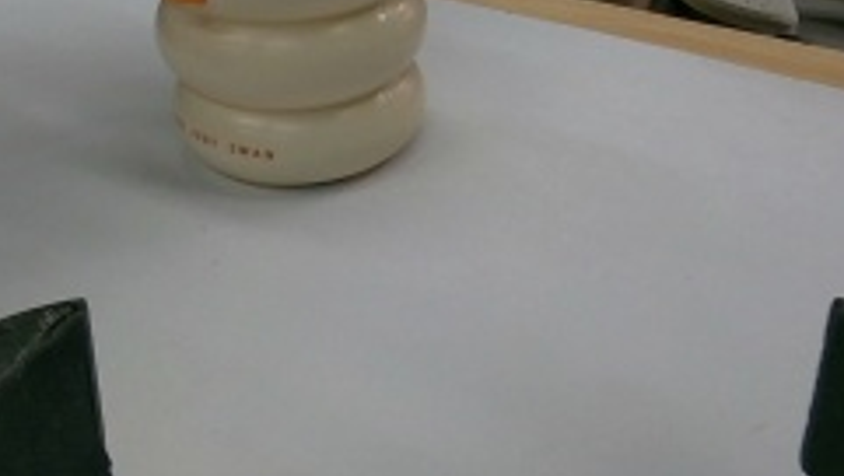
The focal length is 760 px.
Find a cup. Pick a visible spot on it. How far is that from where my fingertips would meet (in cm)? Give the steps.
Where the fingertips would meet: at (444, 323), depth: about 11.2 cm
Cup: at (285, 26), depth: about 25.2 cm
Ahead = object depth - fingertip depth = 25.2 - 11.2 = 14.0 cm
Right of the fingertips: about -4.1 cm
Down from the fingertips: about -9.1 cm
Total distance = sqrt(ahead^2 + right^2 + down^2) = sqrt(14.0^2 + (-4.1)^2 + (-9.1)^2) = 17.2 cm
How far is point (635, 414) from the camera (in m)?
0.207
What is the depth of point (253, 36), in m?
0.253
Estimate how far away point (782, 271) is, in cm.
25.1
